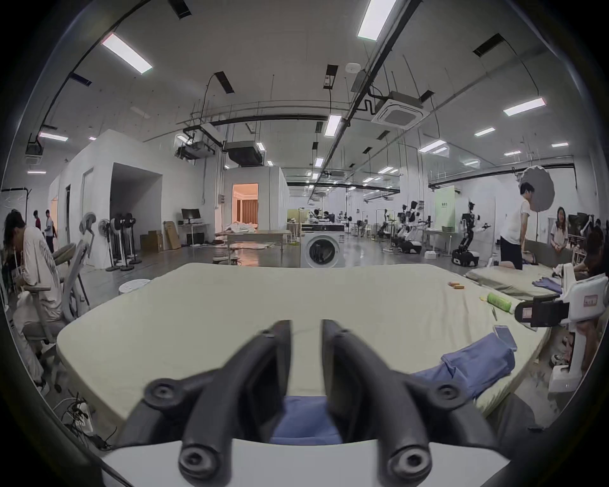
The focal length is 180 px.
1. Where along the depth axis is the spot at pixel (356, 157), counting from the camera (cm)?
It's 902.4 centimetres away.
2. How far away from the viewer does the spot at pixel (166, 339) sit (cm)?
Its depth is about 38.0 centimetres.
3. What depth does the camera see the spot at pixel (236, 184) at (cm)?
Maybe 701.8 centimetres.
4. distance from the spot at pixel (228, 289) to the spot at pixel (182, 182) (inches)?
My estimate is 249.2 inches.
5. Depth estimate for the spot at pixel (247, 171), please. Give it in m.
That's 6.907 metres.
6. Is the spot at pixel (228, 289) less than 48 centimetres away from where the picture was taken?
no
